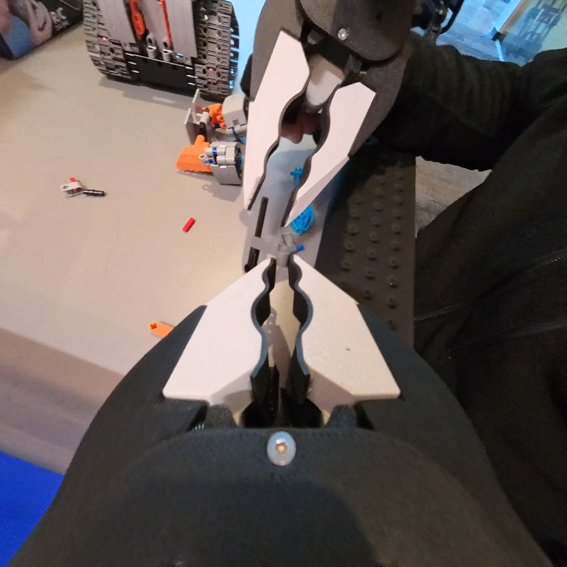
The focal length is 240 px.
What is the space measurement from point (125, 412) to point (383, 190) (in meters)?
0.30

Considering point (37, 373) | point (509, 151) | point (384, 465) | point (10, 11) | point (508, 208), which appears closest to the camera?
point (384, 465)

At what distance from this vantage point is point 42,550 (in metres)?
0.04

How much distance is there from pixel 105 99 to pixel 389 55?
12.49 inches

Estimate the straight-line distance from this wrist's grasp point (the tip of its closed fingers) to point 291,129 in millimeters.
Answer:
128

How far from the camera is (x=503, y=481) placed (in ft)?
0.58

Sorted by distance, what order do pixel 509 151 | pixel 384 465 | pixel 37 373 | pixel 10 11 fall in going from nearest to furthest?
pixel 384 465 → pixel 37 373 → pixel 509 151 → pixel 10 11

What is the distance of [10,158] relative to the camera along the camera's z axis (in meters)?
0.23

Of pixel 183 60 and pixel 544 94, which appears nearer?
pixel 544 94

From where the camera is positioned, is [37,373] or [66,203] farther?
[66,203]

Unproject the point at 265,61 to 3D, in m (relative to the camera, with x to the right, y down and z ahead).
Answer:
(-0.011, -0.133, 0.143)

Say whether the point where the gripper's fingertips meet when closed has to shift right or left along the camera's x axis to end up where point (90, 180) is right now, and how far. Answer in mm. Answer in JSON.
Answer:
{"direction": "left", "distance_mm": 190}

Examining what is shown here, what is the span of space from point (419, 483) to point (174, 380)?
0.06 metres

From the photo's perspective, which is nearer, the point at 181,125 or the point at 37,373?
the point at 37,373

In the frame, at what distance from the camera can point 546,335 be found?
0.16 m

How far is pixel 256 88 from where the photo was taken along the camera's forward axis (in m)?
0.15

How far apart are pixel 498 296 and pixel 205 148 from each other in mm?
287

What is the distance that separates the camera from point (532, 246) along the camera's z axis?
0.18 meters

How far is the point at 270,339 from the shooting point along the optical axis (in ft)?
0.66

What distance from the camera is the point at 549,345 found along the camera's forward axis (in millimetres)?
161

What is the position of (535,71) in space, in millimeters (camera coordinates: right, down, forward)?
(250, -211, 236)

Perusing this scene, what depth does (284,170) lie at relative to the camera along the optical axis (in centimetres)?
28.8

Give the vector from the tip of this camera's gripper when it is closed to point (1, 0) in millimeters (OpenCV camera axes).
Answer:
(-300, -285, 101)

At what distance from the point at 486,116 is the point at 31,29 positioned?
535 millimetres

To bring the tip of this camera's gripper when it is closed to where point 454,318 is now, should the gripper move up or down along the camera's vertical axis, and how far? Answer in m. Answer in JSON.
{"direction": "down", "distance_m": 0.049}

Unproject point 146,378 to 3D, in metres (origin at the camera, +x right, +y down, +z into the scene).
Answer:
(-0.039, 0.027, 0.067)

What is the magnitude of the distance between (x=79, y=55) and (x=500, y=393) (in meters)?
0.58
